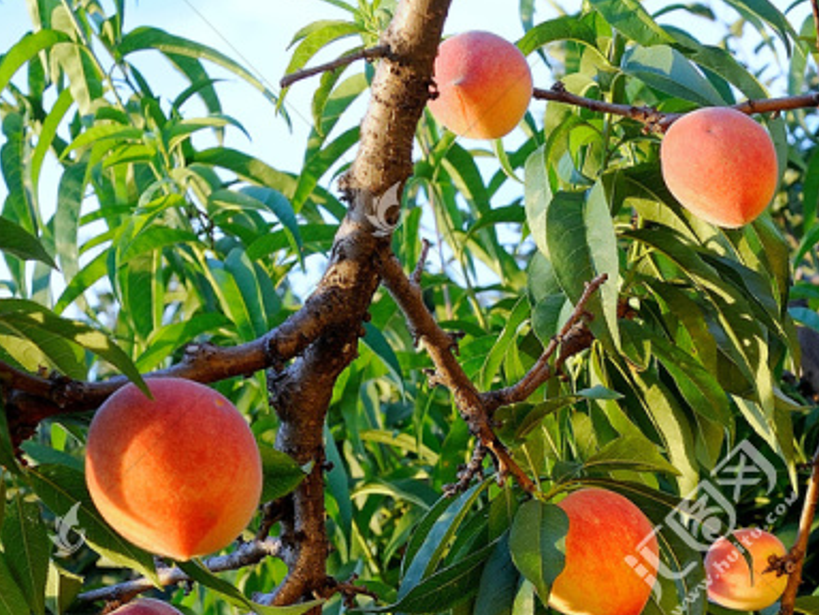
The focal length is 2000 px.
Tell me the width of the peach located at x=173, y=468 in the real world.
approx. 7.1cm
